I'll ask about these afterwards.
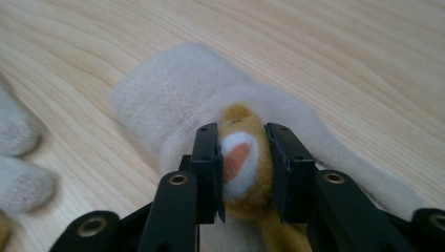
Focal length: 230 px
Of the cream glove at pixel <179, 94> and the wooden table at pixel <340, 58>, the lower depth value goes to the cream glove.
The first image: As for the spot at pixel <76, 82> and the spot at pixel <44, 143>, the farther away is the spot at pixel <76, 82>.
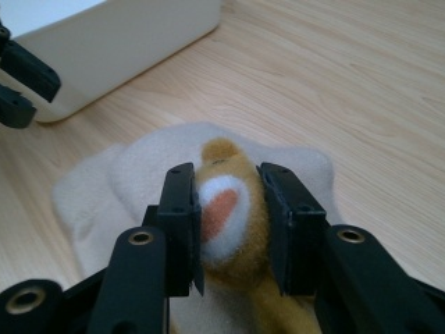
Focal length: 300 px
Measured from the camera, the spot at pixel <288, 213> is 2.9 inches away.
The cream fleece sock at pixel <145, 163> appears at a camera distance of 8.0 inches.
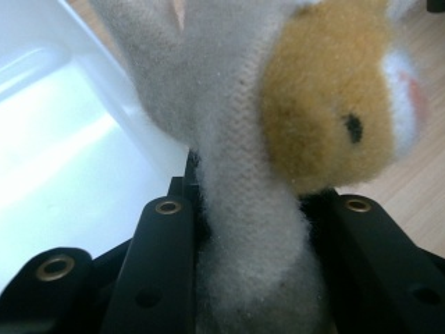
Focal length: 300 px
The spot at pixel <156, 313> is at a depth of 1.9 inches.
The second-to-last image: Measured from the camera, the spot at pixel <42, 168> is 10.4 inches away.
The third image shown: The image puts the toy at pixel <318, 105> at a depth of 2.5 inches.
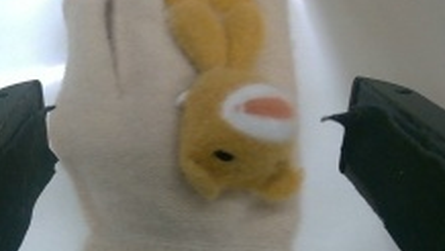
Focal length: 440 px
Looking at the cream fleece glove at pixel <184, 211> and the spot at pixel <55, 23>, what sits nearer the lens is the cream fleece glove at pixel <184, 211>.
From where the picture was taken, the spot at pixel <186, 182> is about 6.0 inches away.
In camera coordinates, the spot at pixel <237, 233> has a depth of 6.0 inches.
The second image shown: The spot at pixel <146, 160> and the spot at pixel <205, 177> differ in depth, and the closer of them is the spot at pixel <205, 177>.
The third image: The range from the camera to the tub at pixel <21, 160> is 9.9 inches.
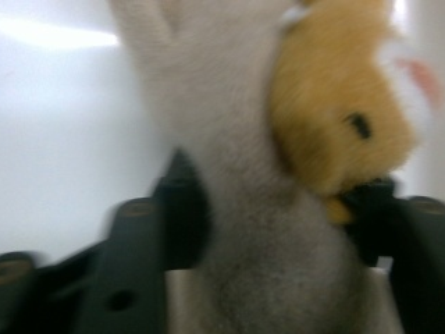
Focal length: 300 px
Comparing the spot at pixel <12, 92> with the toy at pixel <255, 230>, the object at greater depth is the spot at pixel <12, 92>.
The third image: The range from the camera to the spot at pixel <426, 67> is 12.5 inches.
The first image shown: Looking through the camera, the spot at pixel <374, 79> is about 6.1 inches away.
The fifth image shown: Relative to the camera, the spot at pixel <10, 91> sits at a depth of 4.4 inches.
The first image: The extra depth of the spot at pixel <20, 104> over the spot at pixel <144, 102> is 0.9 inches.
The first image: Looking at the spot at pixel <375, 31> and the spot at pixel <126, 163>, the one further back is the spot at pixel <375, 31>.
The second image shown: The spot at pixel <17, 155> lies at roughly 10.7 inches from the camera.
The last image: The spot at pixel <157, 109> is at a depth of 3.9 inches.
